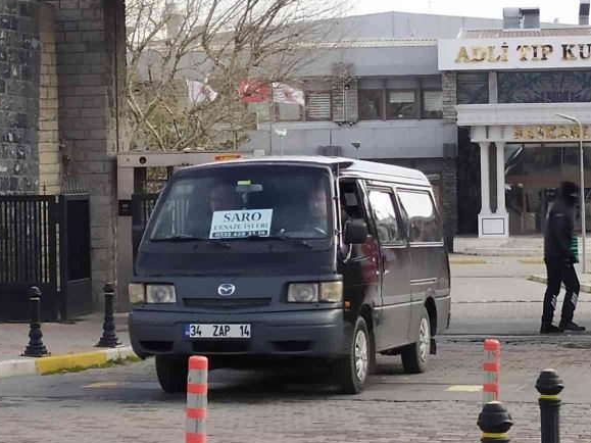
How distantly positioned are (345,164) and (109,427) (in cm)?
362

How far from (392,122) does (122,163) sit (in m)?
42.5

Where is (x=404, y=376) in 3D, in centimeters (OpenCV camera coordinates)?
(112, 158, 1438)

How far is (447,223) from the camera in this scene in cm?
6379

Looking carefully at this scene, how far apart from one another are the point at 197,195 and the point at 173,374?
1634 millimetres

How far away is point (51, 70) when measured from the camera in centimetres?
2238

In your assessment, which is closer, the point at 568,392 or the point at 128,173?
the point at 568,392

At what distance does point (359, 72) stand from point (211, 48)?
2647 centimetres

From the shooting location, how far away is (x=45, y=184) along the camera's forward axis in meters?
22.1

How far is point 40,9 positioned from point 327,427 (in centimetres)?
1306

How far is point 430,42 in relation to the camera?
215 feet

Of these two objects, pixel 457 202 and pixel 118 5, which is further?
pixel 457 202

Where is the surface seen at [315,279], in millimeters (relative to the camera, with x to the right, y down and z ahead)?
(174, 491, 11999)

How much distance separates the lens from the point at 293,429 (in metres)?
10.5

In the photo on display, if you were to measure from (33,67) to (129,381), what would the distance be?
352 inches

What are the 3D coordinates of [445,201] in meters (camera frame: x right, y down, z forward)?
(6.74, -0.89, 63.20)

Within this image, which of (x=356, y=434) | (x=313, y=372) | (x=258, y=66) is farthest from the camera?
(x=258, y=66)

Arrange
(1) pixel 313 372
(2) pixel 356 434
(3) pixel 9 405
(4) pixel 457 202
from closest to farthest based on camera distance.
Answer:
(2) pixel 356 434 < (3) pixel 9 405 < (1) pixel 313 372 < (4) pixel 457 202

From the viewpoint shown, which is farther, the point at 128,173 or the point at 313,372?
the point at 128,173

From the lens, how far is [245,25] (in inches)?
1434

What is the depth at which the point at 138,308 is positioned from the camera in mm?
12380

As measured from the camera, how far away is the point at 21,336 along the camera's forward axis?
1823cm

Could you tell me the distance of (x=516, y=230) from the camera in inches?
2480
